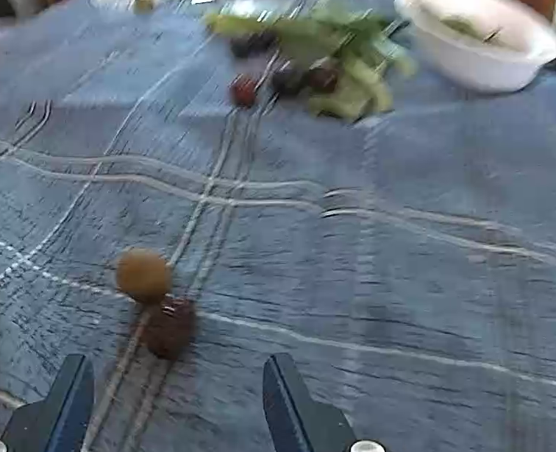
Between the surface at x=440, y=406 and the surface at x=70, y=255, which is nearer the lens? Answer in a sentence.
Out of the surface at x=70, y=255 and the surface at x=440, y=406, closest to the camera is the surface at x=440, y=406.

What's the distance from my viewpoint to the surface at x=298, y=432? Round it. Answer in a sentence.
From the viewpoint of this photo, the surface at x=298, y=432 is 3 inches away.

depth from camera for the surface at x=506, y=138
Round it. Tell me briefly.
The depth of the surface at x=506, y=138 is 11 inches.

